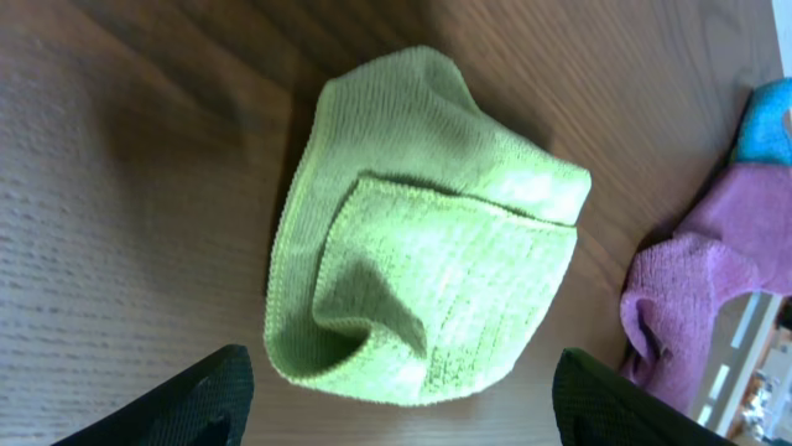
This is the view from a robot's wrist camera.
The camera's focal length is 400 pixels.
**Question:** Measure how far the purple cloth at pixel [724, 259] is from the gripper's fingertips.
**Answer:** From the fingertips, the distance to the purple cloth at pixel [724, 259] comes to 42.5 cm.

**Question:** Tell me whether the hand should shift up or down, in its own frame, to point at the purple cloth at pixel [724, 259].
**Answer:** For pointing at the purple cloth at pixel [724, 259], the required vertical shift in the gripper's frame is down.

